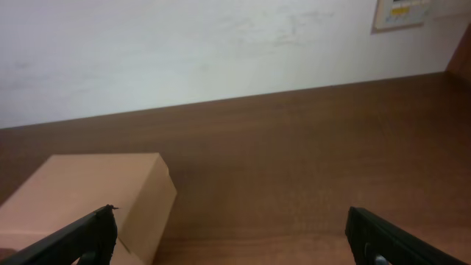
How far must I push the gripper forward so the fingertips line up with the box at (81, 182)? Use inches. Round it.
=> Estimated 8 inches.
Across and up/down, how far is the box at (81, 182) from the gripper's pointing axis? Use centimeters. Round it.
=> You'd move 22 centimeters left and 13 centimeters down.
